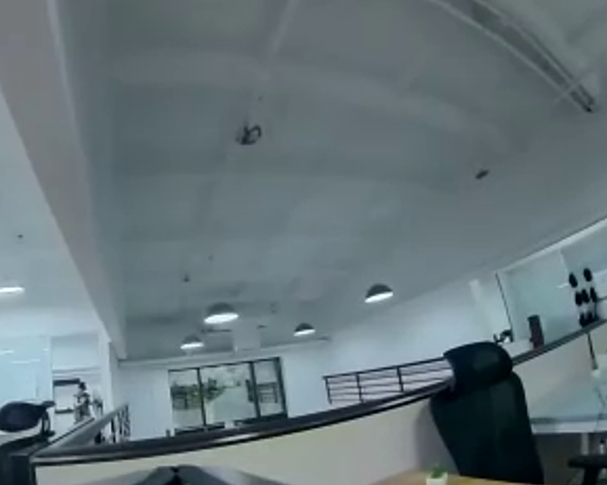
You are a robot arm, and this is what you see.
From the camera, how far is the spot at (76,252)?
1.76 meters

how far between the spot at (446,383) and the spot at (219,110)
2.79 meters

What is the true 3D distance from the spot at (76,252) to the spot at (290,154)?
2.70 meters

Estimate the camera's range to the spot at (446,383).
1.23 meters

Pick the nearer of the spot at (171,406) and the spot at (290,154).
The spot at (290,154)

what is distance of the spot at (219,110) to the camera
2.94 meters

